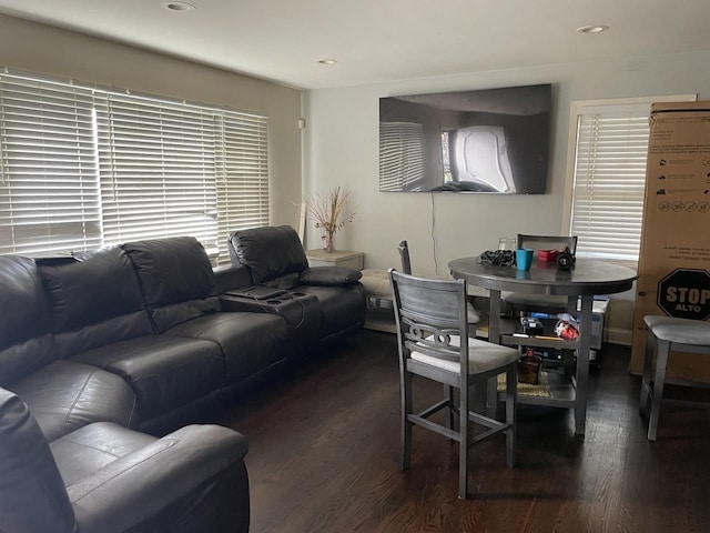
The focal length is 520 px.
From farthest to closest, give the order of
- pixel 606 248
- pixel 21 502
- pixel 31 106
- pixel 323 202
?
pixel 323 202 > pixel 606 248 > pixel 31 106 > pixel 21 502

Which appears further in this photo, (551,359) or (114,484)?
(551,359)

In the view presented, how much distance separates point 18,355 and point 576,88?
433 centimetres

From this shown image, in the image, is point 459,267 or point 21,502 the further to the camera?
point 459,267

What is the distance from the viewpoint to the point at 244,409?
320cm

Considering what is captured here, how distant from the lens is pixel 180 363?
2744 millimetres

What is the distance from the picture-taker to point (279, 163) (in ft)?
18.1

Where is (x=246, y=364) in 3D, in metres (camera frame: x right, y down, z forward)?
(-0.65, 0.59, 3.15)

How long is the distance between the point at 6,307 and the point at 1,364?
0.91 ft

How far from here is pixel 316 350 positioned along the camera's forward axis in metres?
4.01

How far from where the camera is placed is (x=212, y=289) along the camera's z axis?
383cm

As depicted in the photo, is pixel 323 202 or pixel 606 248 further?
pixel 323 202

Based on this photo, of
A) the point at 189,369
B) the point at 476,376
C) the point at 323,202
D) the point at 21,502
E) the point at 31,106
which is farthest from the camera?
the point at 323,202

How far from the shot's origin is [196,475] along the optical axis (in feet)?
4.85

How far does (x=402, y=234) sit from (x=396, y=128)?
105cm

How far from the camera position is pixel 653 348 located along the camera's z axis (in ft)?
10.2

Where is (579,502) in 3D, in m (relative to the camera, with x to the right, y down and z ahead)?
(0.97, 1.02, 2.26)

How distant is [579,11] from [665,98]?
154 centimetres

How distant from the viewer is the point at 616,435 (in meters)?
2.87

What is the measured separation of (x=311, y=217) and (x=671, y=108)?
3545 mm

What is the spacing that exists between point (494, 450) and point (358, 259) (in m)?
3.05

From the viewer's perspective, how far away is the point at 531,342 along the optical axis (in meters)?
2.91

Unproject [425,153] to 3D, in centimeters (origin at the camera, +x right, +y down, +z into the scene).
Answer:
(67, -107, 499)
